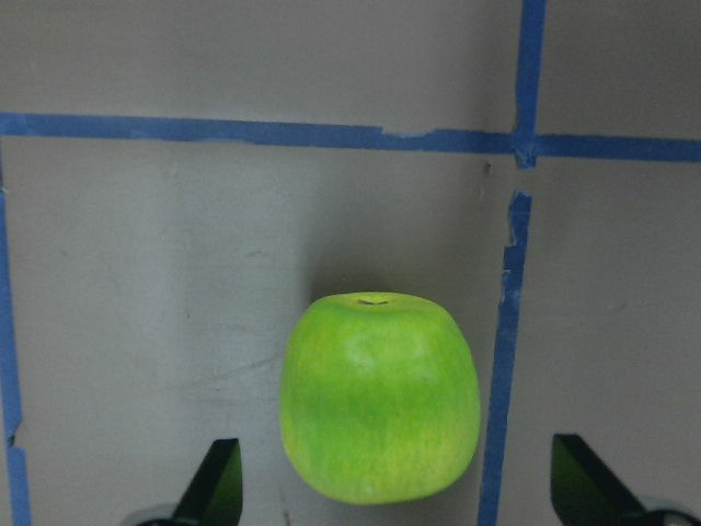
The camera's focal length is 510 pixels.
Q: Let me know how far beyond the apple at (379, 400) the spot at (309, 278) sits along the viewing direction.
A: Roughly 5.5 cm.
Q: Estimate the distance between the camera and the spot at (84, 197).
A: The camera is 22.4 cm from the spot at (84, 197).
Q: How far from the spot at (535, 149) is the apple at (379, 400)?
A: Around 12.6 cm, point to point.
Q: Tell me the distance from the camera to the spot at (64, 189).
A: Roughly 22.3 cm from the viewpoint.
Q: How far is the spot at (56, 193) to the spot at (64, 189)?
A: The distance is about 0.4 cm.
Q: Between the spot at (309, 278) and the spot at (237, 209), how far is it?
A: Around 4.4 cm.
